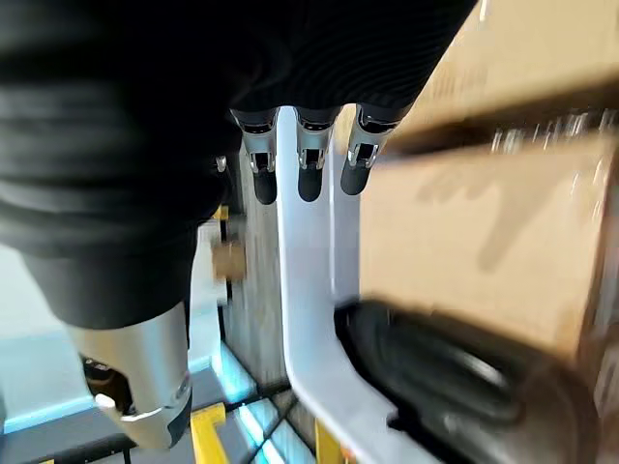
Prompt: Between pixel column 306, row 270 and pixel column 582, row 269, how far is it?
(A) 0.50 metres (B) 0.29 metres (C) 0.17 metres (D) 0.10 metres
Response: B

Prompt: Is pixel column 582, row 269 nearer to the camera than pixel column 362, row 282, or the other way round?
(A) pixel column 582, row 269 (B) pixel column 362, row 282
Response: A

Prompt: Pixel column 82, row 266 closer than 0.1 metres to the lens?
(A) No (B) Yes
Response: B

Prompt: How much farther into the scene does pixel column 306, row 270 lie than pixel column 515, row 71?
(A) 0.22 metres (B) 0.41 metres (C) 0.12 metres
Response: A

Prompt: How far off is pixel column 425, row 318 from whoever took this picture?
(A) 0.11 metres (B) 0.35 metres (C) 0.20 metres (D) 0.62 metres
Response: B

